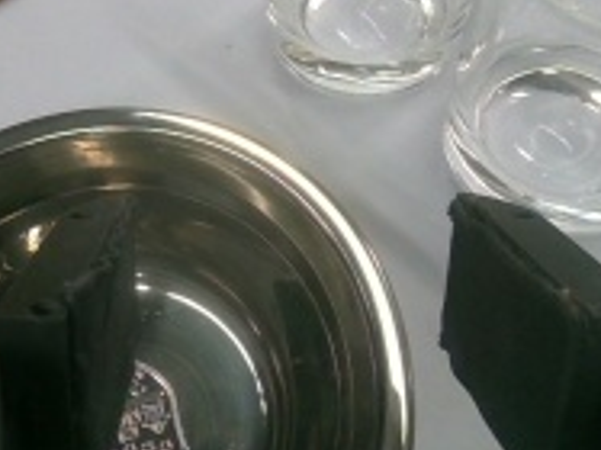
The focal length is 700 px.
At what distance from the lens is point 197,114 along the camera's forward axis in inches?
8.93

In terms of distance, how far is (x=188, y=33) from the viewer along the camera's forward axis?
0.794 feet

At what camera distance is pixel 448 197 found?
0.213 meters

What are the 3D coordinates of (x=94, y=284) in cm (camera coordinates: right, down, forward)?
(-2.4, 0.7, 7.8)

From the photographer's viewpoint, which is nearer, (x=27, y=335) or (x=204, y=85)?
(x=27, y=335)

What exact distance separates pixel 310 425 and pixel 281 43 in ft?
0.401

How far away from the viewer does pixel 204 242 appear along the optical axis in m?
0.182

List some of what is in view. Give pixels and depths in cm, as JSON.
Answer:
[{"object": "steel bowl", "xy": [245, 345], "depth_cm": 18.8}]

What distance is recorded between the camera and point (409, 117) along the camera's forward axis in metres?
0.226

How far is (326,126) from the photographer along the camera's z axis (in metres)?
0.224

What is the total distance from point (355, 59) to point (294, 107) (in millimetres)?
25

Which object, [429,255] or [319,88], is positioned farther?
[319,88]

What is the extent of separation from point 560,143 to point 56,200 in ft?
0.410

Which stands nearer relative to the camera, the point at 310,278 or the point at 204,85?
the point at 310,278

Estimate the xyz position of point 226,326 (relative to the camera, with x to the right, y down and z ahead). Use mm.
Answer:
(-20, 27, 190)

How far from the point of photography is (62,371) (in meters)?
0.070

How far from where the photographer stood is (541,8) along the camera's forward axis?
139 mm

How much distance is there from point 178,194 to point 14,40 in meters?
0.114
